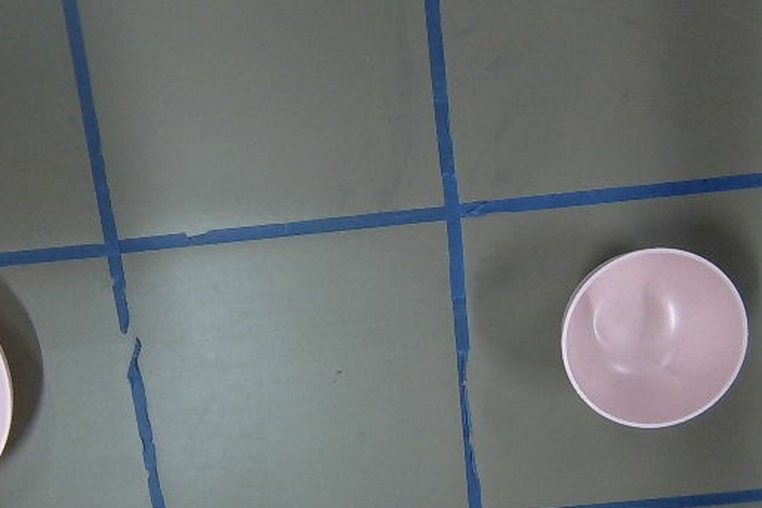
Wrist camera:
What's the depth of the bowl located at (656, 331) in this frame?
About 0.492 meters

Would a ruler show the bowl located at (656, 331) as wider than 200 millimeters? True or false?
False

